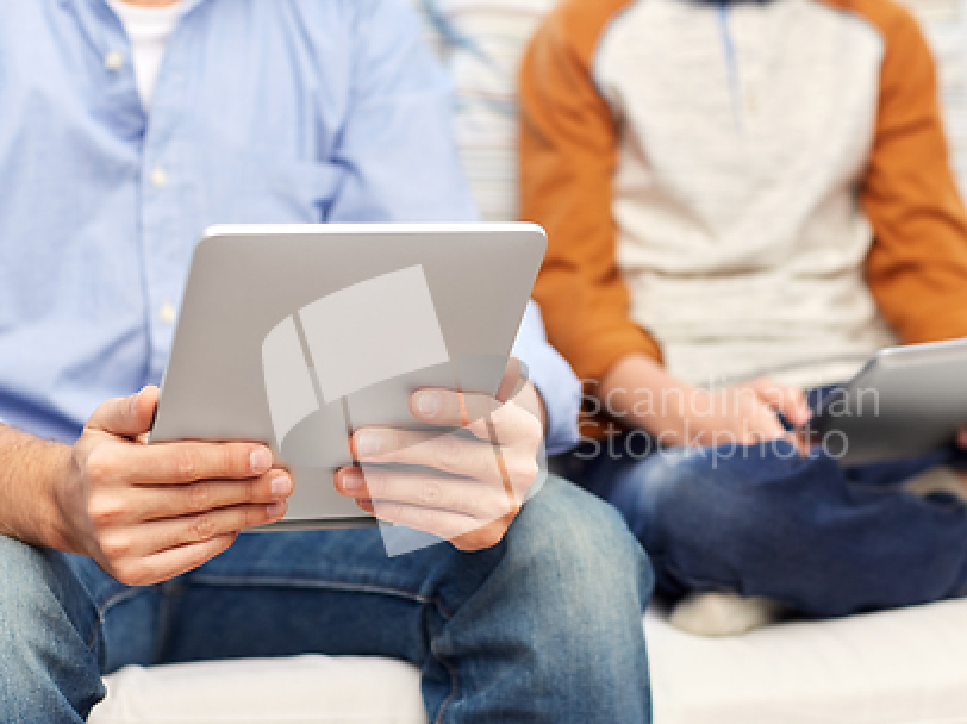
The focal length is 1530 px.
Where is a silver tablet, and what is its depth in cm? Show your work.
Pixel: (337, 339)
Endpoints: (156, 420), (541, 258)
Size in the image = √((541 - 156)² + (420 - 258)²) = 418 px
Actual size ≈ 20.5 cm
Depth = focal length × actual size / size in the image = 1530 × 20.5 / 418 = 75.0 cm
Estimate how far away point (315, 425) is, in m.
0.785
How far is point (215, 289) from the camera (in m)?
0.718
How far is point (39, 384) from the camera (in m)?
0.954
